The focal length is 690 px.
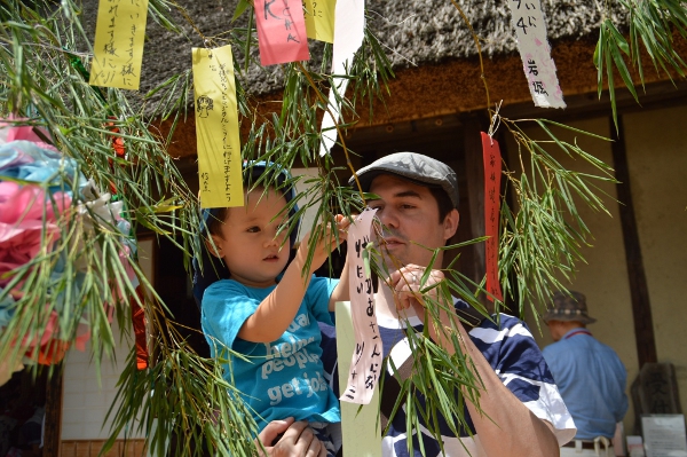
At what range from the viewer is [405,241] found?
4.19ft

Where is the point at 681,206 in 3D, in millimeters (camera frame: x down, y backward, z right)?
(-105, -3322, 1630)

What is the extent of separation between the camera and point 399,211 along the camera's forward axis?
52.9 inches

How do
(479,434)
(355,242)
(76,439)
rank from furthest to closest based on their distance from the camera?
(76,439), (479,434), (355,242)

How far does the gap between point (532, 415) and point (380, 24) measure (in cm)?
205

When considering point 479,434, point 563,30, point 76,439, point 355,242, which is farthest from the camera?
point 76,439

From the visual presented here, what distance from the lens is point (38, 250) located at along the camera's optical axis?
2.10 ft

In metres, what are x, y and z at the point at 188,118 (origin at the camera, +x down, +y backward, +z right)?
(-0.46, -2.88, -0.65)

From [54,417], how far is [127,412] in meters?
2.98

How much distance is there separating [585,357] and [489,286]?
7.63 ft

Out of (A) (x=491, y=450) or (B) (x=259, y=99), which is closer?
(A) (x=491, y=450)

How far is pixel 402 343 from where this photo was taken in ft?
3.97

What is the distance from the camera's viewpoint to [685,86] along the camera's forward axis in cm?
306

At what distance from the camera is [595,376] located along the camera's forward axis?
3.13 meters

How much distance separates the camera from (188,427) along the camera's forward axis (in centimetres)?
90

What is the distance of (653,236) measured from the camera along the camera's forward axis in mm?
3355

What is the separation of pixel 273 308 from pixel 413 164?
0.46 metres

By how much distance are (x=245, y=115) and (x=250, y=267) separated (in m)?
0.30

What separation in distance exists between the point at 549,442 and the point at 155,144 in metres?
0.78

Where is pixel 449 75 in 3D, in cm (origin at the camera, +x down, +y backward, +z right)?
(-61, -275, 42)

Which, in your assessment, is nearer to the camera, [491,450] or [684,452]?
[491,450]

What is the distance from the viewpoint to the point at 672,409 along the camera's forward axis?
10.8 ft

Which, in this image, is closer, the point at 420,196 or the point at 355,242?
the point at 355,242
